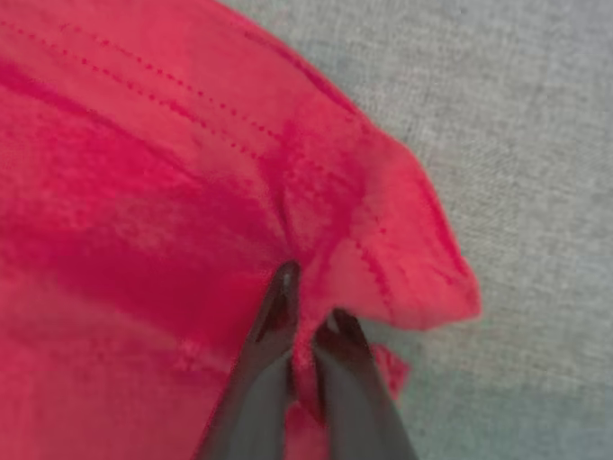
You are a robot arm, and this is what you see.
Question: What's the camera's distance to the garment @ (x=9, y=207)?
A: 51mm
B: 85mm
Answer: B

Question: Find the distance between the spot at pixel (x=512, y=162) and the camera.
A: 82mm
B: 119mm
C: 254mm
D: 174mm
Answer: A

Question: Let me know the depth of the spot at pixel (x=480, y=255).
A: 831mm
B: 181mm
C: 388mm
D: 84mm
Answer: D

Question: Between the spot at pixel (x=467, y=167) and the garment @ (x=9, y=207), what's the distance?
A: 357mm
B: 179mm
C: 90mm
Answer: C

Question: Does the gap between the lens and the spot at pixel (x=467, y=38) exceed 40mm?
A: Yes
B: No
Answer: A

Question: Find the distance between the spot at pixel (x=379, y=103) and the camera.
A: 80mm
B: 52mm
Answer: A

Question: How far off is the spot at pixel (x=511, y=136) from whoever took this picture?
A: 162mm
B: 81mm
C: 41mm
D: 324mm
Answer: B

